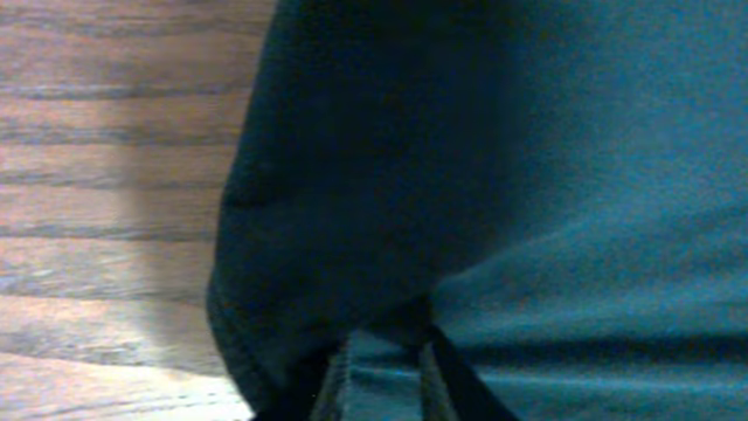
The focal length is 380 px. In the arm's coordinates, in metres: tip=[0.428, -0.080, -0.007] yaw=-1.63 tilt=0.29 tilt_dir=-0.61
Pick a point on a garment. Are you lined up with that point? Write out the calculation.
Garment: pixel (492, 156)
Where the gripper would land: (373, 345)
Offset right in the picture ~ 0.026 m
Offset up in the picture ~ 0.048 m
Picture right, in the arm's axes = (cos(yaw), sin(yaw)) = (cos(-1.63), sin(-1.63)) = (-0.059, -0.998)
Picture up, in the arm's axes = (-sin(yaw), cos(yaw)) = (0.998, -0.059)
Move = offset right * picture right + offset up * picture up = 0.026 * (-0.059, -0.998) + 0.048 * (0.998, -0.059) = (0.046, -0.029) m
Target = tip + move = (0.428, -0.080) + (0.046, -0.029) = (0.474, -0.109) m
Length of the move = sqrt(0.046**2 + (-0.029)**2) = 0.054 m
Lined up (within 0.02 m)? 0.054 >= 0.02, so no
